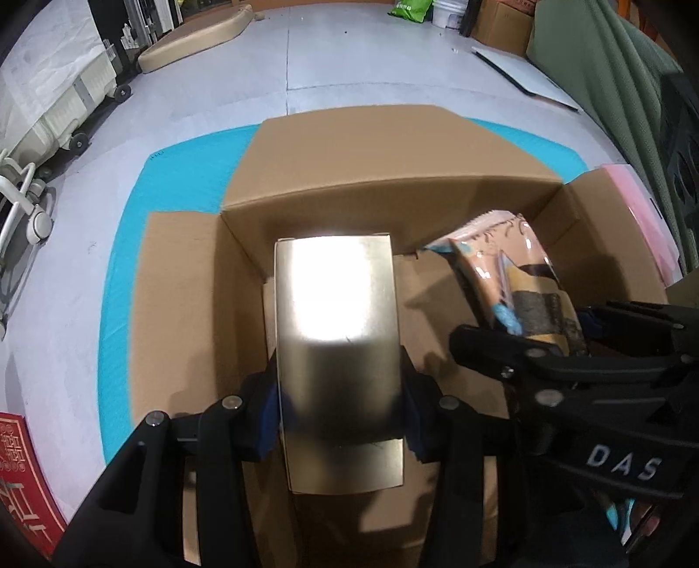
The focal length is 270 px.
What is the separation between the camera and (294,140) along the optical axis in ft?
0.587

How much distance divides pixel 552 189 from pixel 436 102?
26.6cm

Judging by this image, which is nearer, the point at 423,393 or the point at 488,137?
the point at 423,393

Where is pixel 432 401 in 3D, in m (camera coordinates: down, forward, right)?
(0.038, 0.075, 0.028)

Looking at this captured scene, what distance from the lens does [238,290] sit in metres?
0.139

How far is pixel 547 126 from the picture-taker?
331 millimetres

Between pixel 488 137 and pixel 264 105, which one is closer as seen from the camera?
pixel 488 137

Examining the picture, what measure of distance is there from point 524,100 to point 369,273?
59.2cm

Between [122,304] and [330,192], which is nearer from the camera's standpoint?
[330,192]

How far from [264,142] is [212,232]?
11.2cm

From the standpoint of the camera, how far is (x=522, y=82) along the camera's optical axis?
14.88 inches

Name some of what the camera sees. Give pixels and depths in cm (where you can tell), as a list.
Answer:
- open cardboard box [385,192]: 13.7 cm
- red box [22,471]
- teal mat [127,244]: 21.3 cm
- shiny gold box [336,349]: 8.8 cm
- beige cushion [196,39]

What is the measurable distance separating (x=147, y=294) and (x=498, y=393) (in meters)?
0.220

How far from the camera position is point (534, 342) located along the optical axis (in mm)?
72

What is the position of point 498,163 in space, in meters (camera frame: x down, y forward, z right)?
(-0.076, 0.142, 0.102)

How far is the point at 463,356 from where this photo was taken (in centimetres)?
9.8

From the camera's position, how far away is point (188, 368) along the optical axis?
88 mm

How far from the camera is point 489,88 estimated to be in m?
0.368
